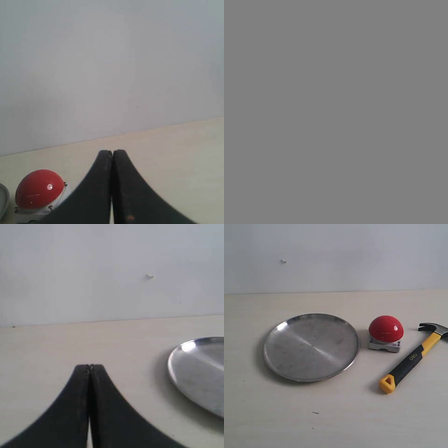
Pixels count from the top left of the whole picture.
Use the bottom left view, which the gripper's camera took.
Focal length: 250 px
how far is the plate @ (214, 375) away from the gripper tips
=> 0.408 meters.
